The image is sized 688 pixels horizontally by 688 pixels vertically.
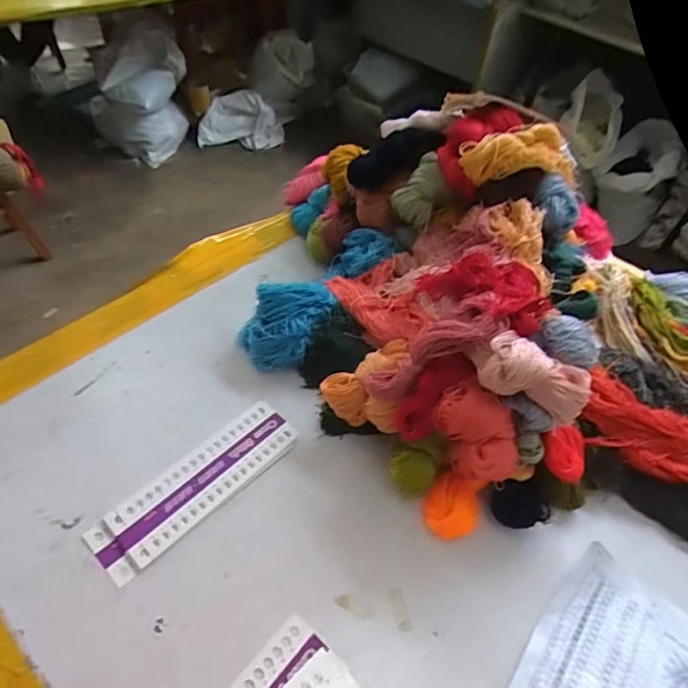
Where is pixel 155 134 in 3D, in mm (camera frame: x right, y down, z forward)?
(-769, -856, 2013)

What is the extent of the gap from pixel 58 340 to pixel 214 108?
1.677 m

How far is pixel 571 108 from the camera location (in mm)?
2071

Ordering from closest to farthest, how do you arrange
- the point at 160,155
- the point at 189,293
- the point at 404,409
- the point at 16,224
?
the point at 404,409
the point at 189,293
the point at 16,224
the point at 160,155

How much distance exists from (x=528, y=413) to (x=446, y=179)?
41.3 cm

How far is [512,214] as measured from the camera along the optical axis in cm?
74.4

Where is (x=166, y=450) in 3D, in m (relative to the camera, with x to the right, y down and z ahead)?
(-0.244, 0.146, 0.680)

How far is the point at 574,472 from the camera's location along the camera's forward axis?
601 mm

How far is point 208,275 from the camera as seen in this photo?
921 mm

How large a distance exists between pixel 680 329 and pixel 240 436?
0.752 m

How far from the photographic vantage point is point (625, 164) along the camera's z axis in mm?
2169

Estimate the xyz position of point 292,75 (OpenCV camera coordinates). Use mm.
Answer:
(-241, -1260, 2315)

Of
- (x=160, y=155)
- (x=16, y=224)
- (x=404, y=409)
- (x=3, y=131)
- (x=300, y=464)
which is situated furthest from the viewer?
(x=160, y=155)

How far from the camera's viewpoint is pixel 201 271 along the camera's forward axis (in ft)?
3.013

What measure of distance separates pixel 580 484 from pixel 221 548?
48.5cm

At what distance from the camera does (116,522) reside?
1.999 ft

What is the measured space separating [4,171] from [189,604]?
1.484m

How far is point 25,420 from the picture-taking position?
2.273 feet

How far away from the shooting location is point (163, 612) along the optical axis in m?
0.554

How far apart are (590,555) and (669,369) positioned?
0.386 m

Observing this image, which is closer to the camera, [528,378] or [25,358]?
[528,378]

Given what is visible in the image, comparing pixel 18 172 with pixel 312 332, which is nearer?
pixel 312 332

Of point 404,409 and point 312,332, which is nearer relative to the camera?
point 404,409
